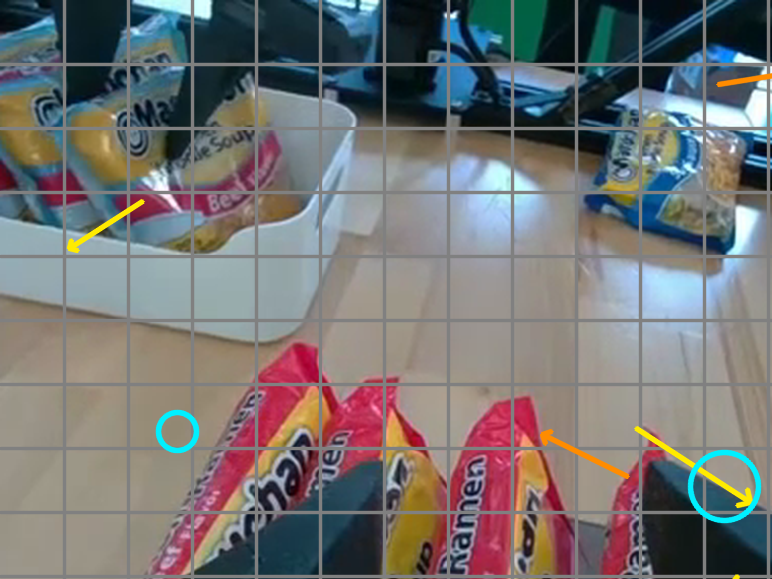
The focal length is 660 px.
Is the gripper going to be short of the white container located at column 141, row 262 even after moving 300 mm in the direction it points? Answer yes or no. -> No.
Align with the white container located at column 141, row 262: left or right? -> Left.
